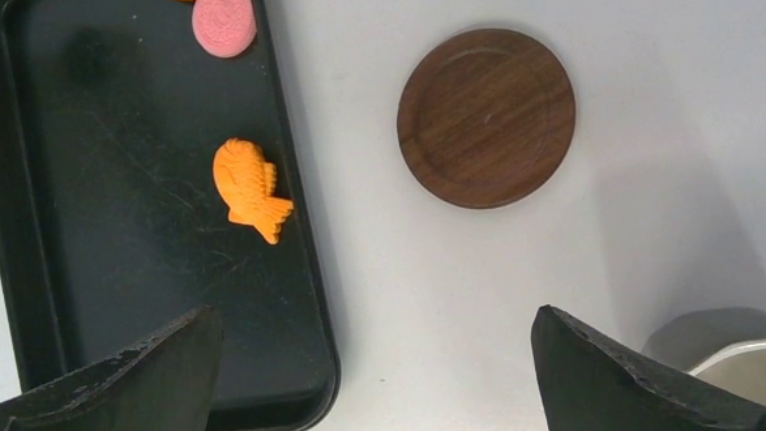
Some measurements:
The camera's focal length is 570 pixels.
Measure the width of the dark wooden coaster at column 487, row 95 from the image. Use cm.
8.8 centimeters wide.
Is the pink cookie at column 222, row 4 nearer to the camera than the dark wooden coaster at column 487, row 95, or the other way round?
The closer one is the dark wooden coaster.
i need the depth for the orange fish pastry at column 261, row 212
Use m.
The orange fish pastry at column 261, row 212 sits about 0.321 meters away.
